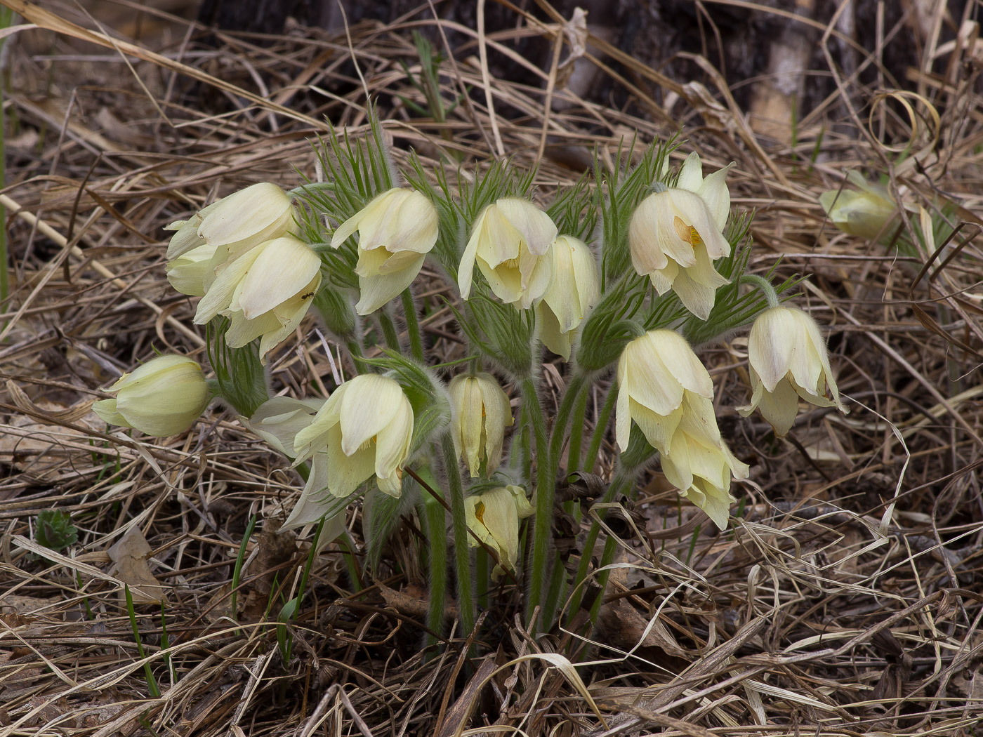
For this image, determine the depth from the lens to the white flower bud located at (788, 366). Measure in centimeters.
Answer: Looks like 36.5 centimeters.
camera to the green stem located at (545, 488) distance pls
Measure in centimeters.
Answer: Its depth is about 39.4 centimeters.
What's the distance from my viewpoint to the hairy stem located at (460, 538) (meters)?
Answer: About 0.386 meters.
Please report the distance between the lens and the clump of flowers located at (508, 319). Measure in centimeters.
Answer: Its depth is about 38.4 centimeters.
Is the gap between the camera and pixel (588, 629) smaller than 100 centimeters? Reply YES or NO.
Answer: YES
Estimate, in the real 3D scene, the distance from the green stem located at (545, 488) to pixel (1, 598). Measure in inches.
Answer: Around 8.5 inches, point to point.
